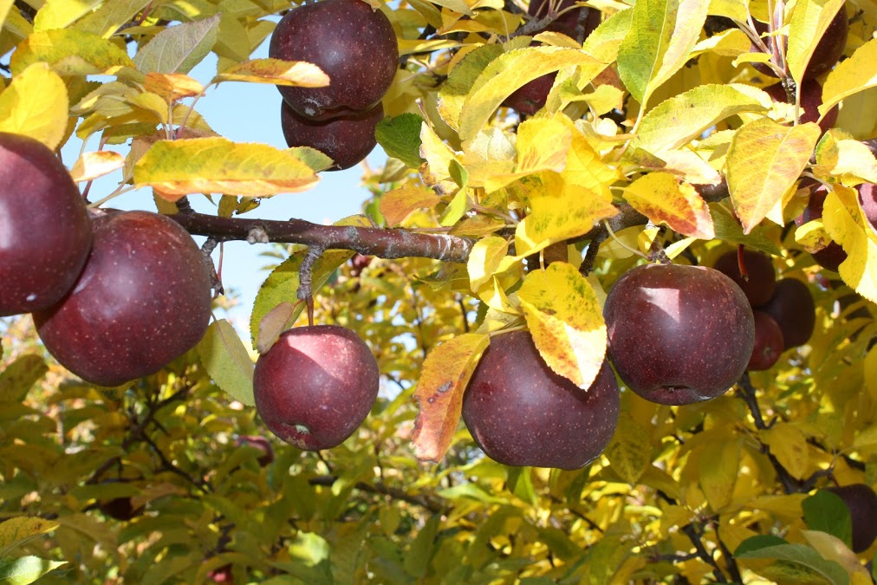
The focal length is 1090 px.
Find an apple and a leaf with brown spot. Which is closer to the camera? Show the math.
Apple: pixel (130, 301), depth ≈ 46.5 cm
Leaf with brown spot: pixel (444, 393), depth ≈ 52.3 cm
Depths: 46.5 < 52.3
Closer: apple
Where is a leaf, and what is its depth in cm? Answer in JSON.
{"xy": [220, 168], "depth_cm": 43.9}
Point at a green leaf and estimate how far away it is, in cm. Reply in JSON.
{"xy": [178, 47], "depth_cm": 51.9}
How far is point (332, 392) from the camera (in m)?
0.52
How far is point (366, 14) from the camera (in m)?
0.61
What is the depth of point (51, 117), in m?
0.44
